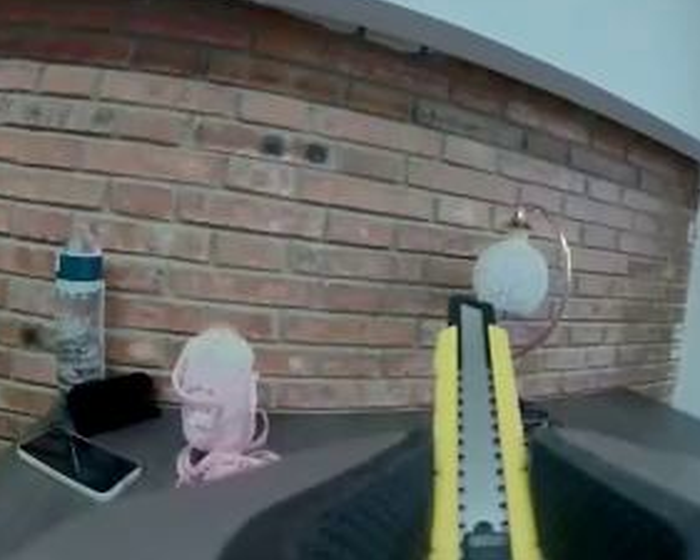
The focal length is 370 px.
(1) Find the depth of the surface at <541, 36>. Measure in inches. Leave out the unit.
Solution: 19.9
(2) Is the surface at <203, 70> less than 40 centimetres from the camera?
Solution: no
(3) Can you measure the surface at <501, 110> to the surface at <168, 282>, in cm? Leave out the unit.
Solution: 67.0
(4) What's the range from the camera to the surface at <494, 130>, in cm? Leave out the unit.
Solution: 65.8
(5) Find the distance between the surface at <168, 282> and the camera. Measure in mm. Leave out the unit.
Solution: 612
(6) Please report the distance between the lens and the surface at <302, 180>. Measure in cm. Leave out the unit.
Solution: 62.3
